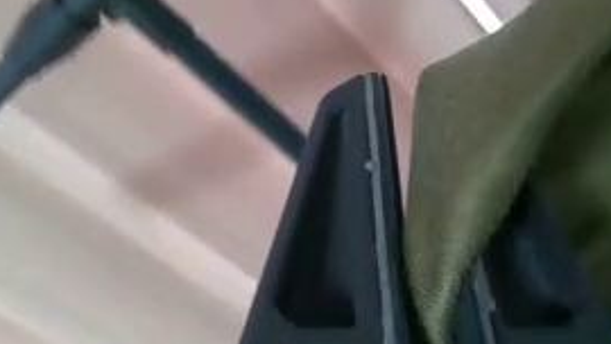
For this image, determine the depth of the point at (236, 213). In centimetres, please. Maybe 90.0 centimetres.
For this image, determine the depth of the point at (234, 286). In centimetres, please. Maybe 96.8 centimetres.
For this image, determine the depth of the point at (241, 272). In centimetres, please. Maybe 95.6 centimetres.
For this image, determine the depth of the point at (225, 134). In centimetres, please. Maybe 83.0 centimetres.
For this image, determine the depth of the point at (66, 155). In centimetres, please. Maybe 82.9 centimetres.
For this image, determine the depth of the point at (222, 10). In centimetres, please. Maybe 74.3 centimetres.
